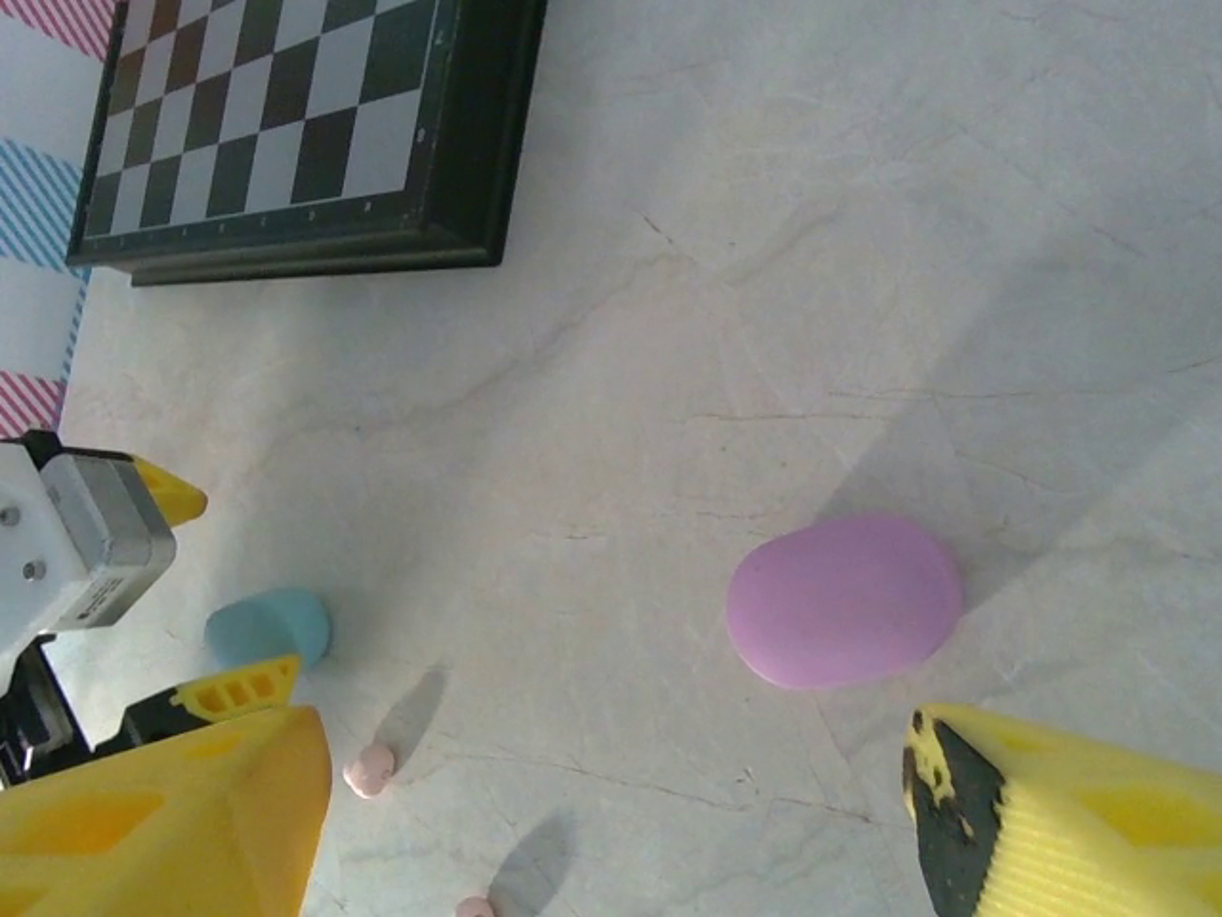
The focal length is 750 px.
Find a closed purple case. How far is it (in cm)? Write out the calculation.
Pixel: (844, 597)
Edge pixels: (728, 624), (960, 577)
Apparent span = √((960 − 728)² + (624 − 577)²) = 237 px
True span ≈ 6.0 cm
Depth = focal length × true span ÷ apparent span = 750 × 6.0 ÷ 237 = 19.0 cm
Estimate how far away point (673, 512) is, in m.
0.250
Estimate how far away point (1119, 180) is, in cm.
18.7
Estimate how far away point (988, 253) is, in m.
0.203
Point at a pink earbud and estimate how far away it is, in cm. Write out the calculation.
Pixel: (369, 768)
Edge pixels: (352, 790), (391, 751)
Apparent span = √((391 − 352)² + (790 − 751)²) = 55 px
True span ≈ 2.1 cm
Depth = focal length × true span ÷ apparent span = 750 × 2.1 ÷ 55 = 28.6 cm
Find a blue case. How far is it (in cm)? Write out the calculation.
Pixel: (268, 625)
Edge pixels: (205, 628), (331, 628)
Apparent span = 331 − 205 = 126 px
True span ≈ 5.9 cm
Depth = focal length × true span ÷ apparent span = 750 × 5.9 ÷ 126 = 35.1 cm
